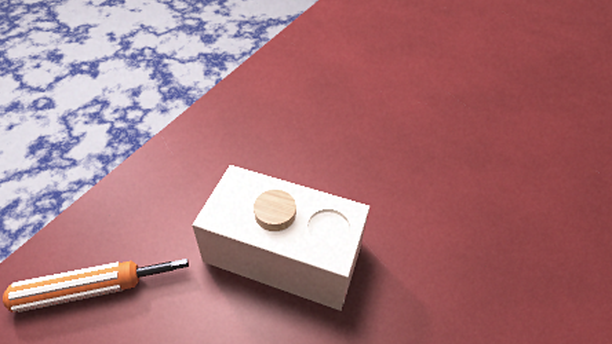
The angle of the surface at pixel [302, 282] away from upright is 0 deg.
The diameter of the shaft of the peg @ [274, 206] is 26 mm.
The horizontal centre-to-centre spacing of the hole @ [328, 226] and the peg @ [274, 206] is 34 mm.
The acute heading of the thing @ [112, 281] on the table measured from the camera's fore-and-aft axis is 74 deg.
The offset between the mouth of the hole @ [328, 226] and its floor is 3 mm.
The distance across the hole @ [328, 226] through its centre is 26 mm.
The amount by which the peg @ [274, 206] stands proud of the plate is 8 mm.
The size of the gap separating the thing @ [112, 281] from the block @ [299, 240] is 8 mm.
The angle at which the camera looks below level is 50 deg.
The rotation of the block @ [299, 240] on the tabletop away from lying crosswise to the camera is 19 deg.
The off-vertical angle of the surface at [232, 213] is 90 deg.
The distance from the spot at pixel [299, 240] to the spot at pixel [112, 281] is 118 mm.
